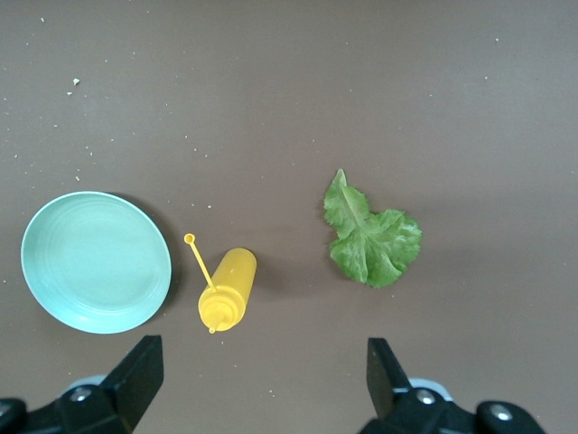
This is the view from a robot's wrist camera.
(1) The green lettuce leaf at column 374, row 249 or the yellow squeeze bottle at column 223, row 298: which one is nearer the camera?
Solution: yellow squeeze bottle
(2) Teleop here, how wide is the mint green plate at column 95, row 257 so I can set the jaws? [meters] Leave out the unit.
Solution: 0.194
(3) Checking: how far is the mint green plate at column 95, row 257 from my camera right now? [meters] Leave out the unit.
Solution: 0.479
